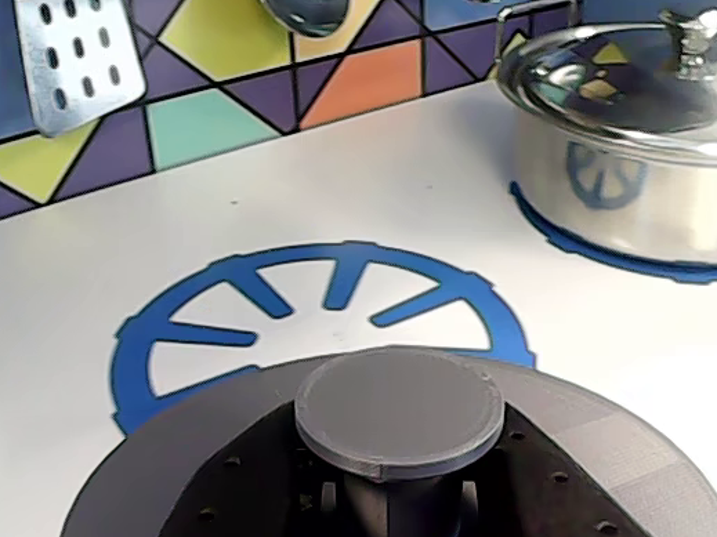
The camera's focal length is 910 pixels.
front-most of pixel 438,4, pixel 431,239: pixel 431,239
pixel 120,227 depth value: 266 mm
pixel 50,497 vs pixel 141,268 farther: pixel 141,268
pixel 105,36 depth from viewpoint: 251 mm
